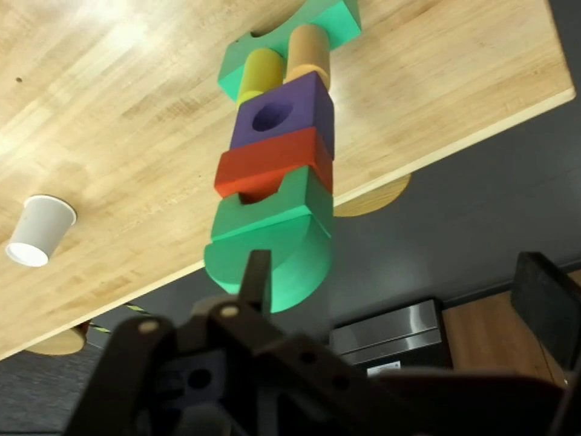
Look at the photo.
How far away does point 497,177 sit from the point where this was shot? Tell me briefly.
The distance from the camera to point 497,177 is 2049 mm.

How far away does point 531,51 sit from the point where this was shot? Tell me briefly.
The distance from the camera to point 531,51 is 515 mm.

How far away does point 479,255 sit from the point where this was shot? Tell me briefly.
The distance from the camera to point 479,255 is 2518 mm.

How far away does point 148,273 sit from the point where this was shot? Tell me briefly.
The distance from the camera to point 148,273 is 886 mm.

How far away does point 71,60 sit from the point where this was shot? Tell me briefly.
The distance from the camera to point 71,60 is 541 mm.

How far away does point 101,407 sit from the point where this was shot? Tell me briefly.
The distance from the camera to point 101,407 is 83 mm.

